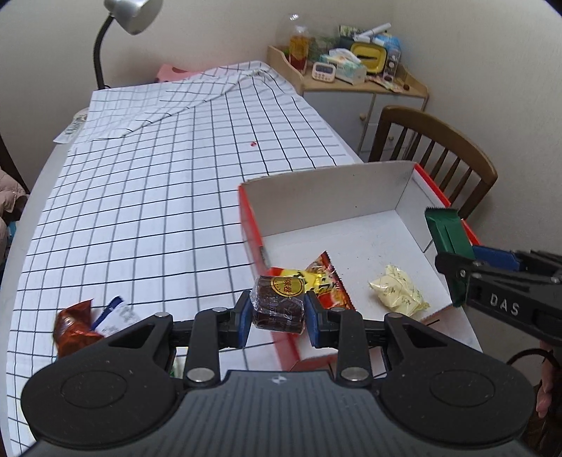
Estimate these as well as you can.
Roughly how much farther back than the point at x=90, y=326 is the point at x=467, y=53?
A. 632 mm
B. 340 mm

B

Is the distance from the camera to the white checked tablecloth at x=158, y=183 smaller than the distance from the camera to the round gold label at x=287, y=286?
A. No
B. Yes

A

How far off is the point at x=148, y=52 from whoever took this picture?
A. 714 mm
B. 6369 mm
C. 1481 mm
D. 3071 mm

A

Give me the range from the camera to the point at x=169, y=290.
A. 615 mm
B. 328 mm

B

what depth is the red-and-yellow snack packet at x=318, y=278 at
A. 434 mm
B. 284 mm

B

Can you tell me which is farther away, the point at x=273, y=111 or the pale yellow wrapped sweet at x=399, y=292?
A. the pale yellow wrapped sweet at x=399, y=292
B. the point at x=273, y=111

B

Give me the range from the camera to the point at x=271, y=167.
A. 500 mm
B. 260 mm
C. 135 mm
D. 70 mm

A

